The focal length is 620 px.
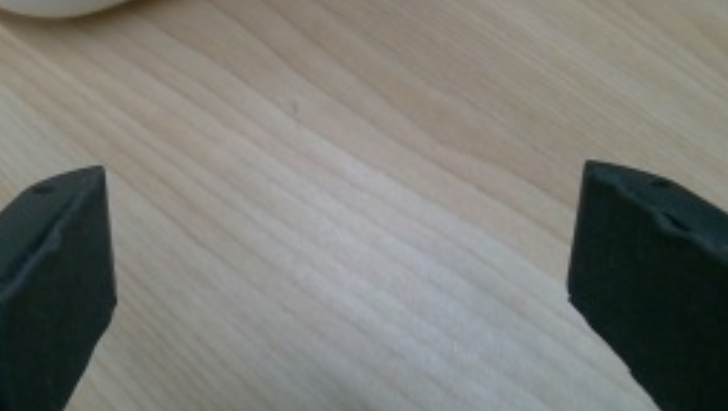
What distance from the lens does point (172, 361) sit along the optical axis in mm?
134

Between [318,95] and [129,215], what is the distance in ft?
0.20

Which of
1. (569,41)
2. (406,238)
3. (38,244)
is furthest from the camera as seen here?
(569,41)

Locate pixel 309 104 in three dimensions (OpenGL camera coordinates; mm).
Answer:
(-16, 29, -173)

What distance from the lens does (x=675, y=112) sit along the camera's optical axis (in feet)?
0.68

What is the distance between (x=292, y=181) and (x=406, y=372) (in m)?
0.05

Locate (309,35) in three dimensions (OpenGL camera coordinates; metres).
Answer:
(-0.017, 0.052, -0.185)

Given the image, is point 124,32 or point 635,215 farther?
point 124,32

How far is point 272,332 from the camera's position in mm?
142

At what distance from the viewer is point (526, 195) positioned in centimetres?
17.7

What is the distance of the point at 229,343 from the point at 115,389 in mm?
26

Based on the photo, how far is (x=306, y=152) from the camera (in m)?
0.17

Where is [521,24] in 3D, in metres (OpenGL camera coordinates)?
(0.052, 0.060, -0.209)

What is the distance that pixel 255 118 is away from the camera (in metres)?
0.17

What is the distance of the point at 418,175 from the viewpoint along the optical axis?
0.17 metres

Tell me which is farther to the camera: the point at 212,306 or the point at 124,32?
the point at 124,32

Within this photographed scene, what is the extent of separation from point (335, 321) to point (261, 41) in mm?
85

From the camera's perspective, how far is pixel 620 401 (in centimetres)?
15.7

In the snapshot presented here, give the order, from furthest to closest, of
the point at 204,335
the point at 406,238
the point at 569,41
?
the point at 569,41 > the point at 406,238 > the point at 204,335

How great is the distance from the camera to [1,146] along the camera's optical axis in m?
0.14

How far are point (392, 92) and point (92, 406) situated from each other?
113 millimetres

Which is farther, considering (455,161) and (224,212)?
(455,161)

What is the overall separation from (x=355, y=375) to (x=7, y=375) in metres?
0.09
